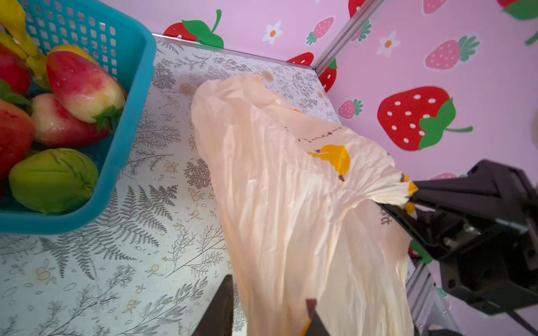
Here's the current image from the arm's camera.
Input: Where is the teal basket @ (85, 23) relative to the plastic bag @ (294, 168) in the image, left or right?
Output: left
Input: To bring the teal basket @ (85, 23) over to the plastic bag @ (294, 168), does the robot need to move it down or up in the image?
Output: down
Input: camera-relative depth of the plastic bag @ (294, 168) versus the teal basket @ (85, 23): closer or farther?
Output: closer
